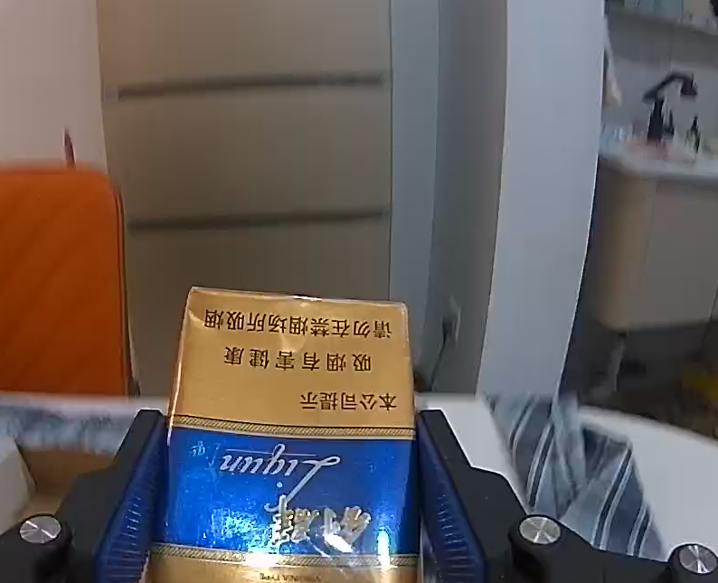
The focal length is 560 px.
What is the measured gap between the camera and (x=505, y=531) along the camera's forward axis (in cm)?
7.8

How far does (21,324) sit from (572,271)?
111.3 centimetres

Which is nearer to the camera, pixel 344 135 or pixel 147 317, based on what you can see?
pixel 344 135

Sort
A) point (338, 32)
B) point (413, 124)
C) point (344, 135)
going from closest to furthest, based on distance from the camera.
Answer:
point (338, 32)
point (344, 135)
point (413, 124)

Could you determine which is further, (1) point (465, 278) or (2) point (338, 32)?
(1) point (465, 278)

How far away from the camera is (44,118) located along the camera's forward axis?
128.7 centimetres

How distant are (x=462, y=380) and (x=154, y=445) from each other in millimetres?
1350

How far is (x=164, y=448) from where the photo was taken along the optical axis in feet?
0.336

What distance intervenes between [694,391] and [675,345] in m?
0.199

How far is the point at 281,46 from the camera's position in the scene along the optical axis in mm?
873

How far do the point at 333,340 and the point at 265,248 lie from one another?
2.950 feet

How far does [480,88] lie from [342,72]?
40.6 centimetres

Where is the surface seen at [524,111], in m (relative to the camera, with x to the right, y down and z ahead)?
(0.346, -0.362, 1.060)

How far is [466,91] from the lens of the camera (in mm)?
1261

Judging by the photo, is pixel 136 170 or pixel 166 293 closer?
pixel 136 170

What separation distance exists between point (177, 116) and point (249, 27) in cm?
19.7

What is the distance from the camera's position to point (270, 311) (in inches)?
4.82

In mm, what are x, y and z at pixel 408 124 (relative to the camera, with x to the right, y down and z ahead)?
(143, -462, 1496)

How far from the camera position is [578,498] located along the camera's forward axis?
12.28 inches

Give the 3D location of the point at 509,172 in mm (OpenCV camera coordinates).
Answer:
(315, -243, 1104)

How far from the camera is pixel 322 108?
925 mm

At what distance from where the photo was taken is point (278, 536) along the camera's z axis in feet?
0.318

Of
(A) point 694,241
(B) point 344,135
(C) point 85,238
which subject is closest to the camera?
(C) point 85,238
